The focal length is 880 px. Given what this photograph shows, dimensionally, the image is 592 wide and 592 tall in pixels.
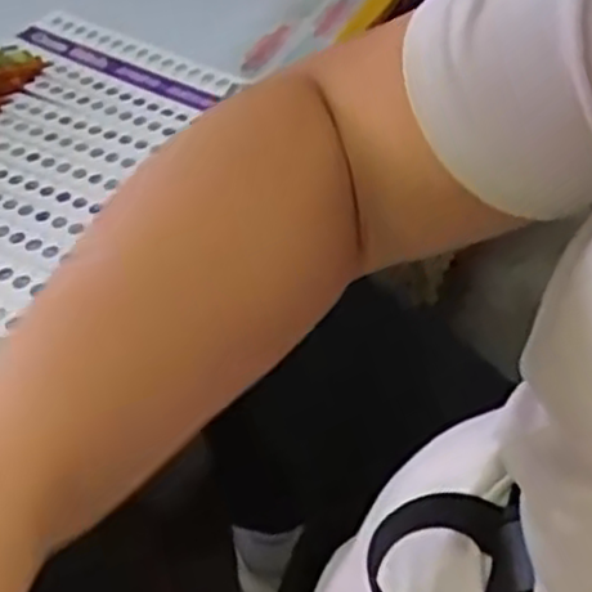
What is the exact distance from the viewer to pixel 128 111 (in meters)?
0.659

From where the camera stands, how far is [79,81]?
681 millimetres

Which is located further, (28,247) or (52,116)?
(52,116)

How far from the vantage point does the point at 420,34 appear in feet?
1.024

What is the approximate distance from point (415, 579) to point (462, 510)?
0.114 feet

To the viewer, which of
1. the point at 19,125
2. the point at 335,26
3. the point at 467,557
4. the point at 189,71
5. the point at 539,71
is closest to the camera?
the point at 539,71

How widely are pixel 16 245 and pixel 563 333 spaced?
0.356 meters

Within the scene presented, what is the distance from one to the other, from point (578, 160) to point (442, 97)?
0.049 m

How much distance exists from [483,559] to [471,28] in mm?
210

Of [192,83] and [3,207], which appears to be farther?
[192,83]

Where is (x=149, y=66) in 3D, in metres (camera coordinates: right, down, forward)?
(-0.119, -0.188, 0.702)

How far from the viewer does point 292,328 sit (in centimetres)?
32.8

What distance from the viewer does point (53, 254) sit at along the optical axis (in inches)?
21.68

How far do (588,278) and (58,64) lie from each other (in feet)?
1.683

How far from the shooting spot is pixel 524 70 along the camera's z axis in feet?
0.927

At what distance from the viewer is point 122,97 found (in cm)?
66.8

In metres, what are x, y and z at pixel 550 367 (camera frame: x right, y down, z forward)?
(0.094, 0.026, 0.341)

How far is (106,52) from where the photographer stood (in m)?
0.715

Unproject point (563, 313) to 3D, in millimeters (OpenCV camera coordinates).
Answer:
(96, 6, 331)

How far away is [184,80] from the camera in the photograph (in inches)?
27.42

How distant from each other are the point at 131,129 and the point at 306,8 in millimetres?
239

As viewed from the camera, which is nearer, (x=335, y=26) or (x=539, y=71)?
(x=539, y=71)

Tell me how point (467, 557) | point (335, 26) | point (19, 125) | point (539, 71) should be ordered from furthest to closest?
point (335, 26), point (19, 125), point (467, 557), point (539, 71)
